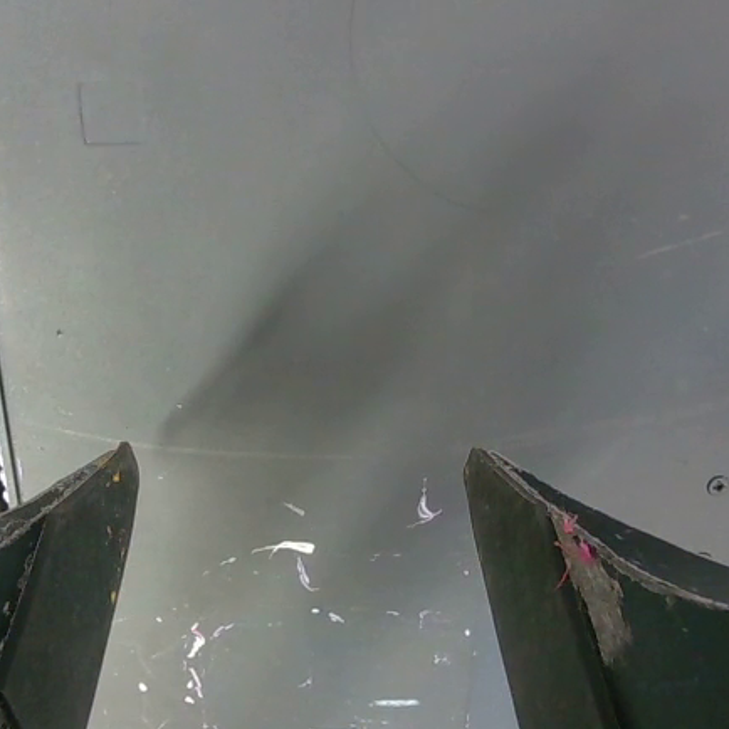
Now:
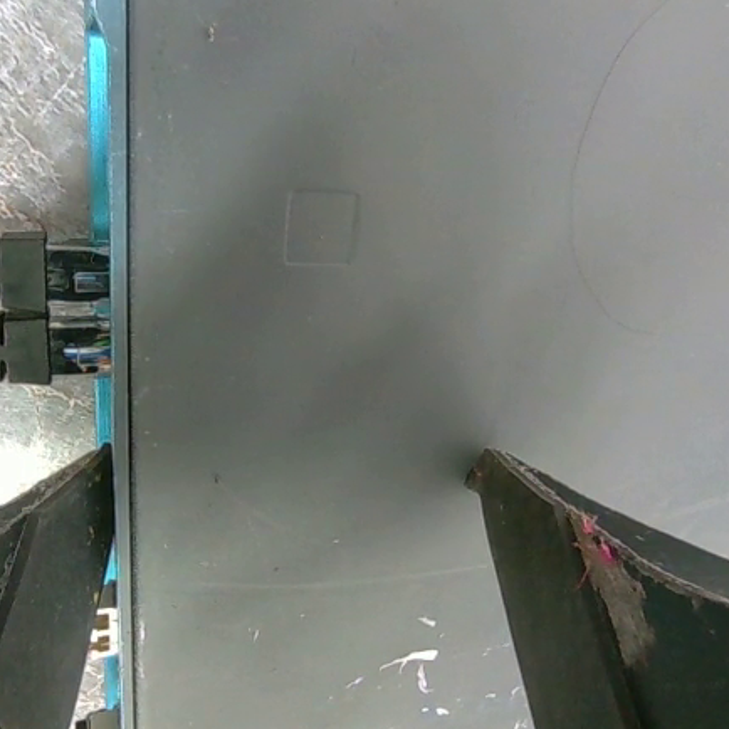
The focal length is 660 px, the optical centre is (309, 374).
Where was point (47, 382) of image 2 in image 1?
out of view
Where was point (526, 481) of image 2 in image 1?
on the gripper
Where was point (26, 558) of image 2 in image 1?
on the gripper
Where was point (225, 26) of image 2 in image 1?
out of view
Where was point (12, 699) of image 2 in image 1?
on the gripper
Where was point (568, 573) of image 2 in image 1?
on the gripper
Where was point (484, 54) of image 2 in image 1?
out of view
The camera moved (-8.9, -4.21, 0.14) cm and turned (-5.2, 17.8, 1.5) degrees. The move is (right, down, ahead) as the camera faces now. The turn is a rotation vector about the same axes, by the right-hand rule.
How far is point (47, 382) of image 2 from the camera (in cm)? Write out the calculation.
Same point in image 1: out of view, so can't triangulate
Estimated depth ≈ 12.4 cm
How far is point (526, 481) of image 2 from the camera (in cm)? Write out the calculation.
Same point in image 1: it moves with the camera, so can't triangulate
Estimated depth ≈ 12.2 cm
